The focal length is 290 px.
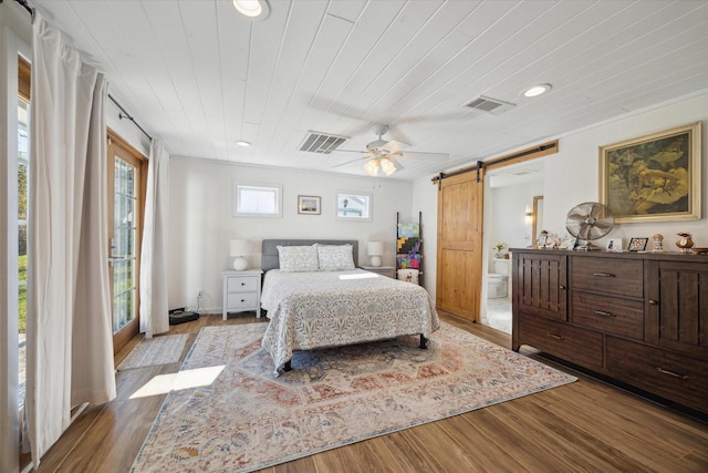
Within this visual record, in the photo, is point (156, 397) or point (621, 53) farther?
point (156, 397)

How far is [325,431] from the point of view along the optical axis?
1.80 metres

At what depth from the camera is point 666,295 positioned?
2.11 meters

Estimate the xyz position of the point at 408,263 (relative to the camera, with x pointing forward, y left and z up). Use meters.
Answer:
(5.50, -1.05, -0.51)

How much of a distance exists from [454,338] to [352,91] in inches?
118

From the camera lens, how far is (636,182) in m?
2.62

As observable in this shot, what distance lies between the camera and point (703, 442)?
1753 mm

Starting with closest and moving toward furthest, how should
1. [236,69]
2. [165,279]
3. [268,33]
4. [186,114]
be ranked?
[268,33] < [236,69] < [186,114] < [165,279]

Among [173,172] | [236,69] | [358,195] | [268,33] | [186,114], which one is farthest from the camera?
[358,195]

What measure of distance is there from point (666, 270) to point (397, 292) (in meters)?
2.09

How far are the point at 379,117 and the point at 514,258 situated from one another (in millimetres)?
2161

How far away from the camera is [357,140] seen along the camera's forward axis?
3496mm

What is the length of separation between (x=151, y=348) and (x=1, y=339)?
1974 millimetres

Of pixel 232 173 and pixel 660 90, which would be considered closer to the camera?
pixel 660 90

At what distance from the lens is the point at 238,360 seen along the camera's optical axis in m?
2.83

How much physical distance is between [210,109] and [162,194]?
1.48 metres

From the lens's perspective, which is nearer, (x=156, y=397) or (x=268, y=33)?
(x=268, y=33)

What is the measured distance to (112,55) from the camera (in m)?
1.92

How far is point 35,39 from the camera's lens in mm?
1449

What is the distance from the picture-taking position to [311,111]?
2725 millimetres

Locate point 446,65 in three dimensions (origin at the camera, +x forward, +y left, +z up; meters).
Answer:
(1.96, -0.63, 1.17)

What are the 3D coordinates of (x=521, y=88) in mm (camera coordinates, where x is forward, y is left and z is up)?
(2250, -1318, 1166)

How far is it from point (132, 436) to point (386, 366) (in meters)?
1.94
